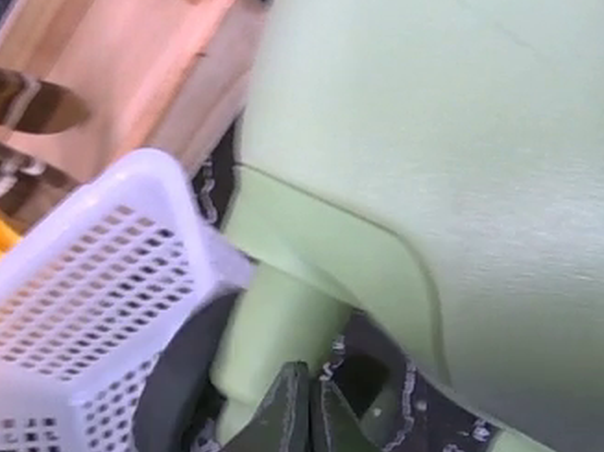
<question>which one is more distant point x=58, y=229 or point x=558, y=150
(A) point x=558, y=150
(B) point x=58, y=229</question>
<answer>B</answer>
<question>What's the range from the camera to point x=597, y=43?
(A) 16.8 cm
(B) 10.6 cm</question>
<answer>B</answer>
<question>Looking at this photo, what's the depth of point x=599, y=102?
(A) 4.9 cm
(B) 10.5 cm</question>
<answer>B</answer>
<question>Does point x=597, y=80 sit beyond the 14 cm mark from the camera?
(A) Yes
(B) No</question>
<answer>B</answer>
